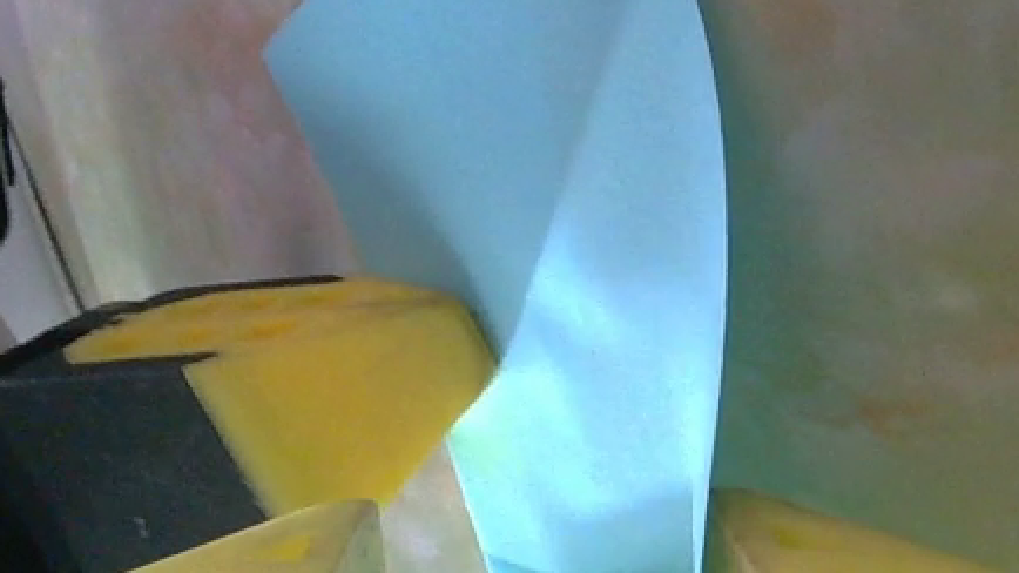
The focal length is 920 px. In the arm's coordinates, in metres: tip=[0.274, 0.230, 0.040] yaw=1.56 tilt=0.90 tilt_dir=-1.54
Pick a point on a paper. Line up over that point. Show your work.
Paper: at (498, 78)
Going straight down, the gripper lands at: (718, 420)
Gap right in the picture ≈ -0.038 m
Gap up in the picture ≈ 0.034 m
Picture right, in the arm's axes = (cos(yaw), sin(yaw)) = (cos(1.56), sin(1.56)) = (0.011, 1.000)
Picture up, in the arm's axes = (-sin(yaw), cos(yaw)) = (-1.000, 0.011)
Move = gap right × picture right + gap up × picture up = -0.038 × (0.011, 1.000) + 0.034 × (-1.000, 0.011) = (-0.034, -0.038) m
New position = tip + move = (0.274, 0.230) + (-0.034, -0.038) = (0.240, 0.192) m
Length of the move = √((-0.034)² + (-0.038)²) = 0.051 m
Lined up before moving (within 0.02 m)? 0.051 ≥ 0.02, so no
